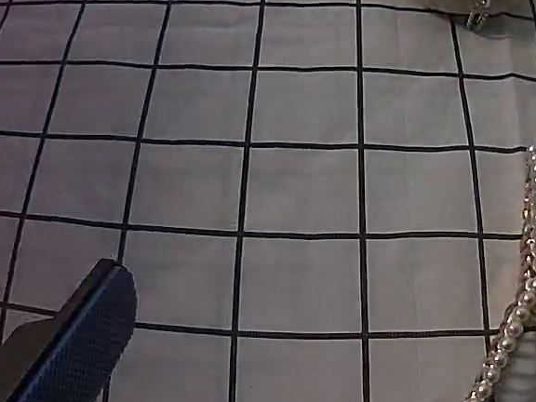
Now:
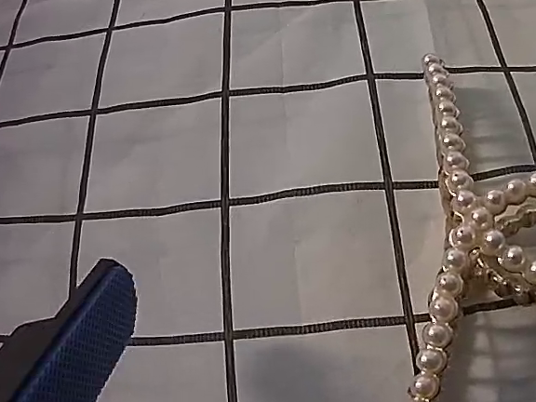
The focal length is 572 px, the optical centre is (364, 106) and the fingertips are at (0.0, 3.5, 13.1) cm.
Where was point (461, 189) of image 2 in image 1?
out of view
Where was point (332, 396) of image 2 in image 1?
[433, 382]
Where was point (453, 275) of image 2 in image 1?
[524, 309]
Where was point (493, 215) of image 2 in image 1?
out of view
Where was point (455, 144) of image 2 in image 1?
out of view
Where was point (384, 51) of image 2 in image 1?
[481, 126]
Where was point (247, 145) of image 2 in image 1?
[378, 191]
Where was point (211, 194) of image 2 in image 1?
[352, 228]
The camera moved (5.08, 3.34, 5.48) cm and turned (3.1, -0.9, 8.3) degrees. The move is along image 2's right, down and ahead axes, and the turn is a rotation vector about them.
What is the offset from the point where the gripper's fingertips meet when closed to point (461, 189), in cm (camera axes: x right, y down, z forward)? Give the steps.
Same point in image 1: out of view, so can't triangulate
Estimated depth ≈ 13.4 cm
Right of the camera = (x − centre x) × depth / focal length = (461 − 364) × 13.4 / 572 = 2.3 cm
Down from the camera = (y − centre y) × depth / focal length = (189 − 106) × 13.4 / 572 = 1.9 cm
Offset = (right, down, depth) − fingertips = (2.3, 1.9, 13.4) − (0.0, 3.5, 13.1) = (2.3, -1.6, 0.3) cm
Between the fingers? maybe
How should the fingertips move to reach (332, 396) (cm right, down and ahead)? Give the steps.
Same point in image 1: (433, 382)
Lens distortion: too large to triangulate
Estimated depth ≈ 12.9 cm
Right of the camera ≈ -0.8 cm
Down from the camera ≈ 7.2 cm
Offset = (right, down, depth) − fingertips = (-0.8, 7.2, 12.9) − (0.0, 3.5, 13.1) = (-0.8, 3.7, -0.2) cm
Between the fingers? no
